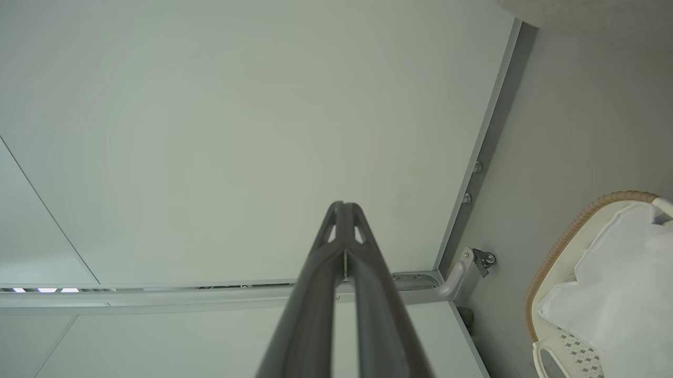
viewer distance to the spot at x=273, y=284 (cm): 90.2
range to the spot at x=471, y=352 (cm): 68.3
the spot at x=76, y=244 depth value (cm): 73.5
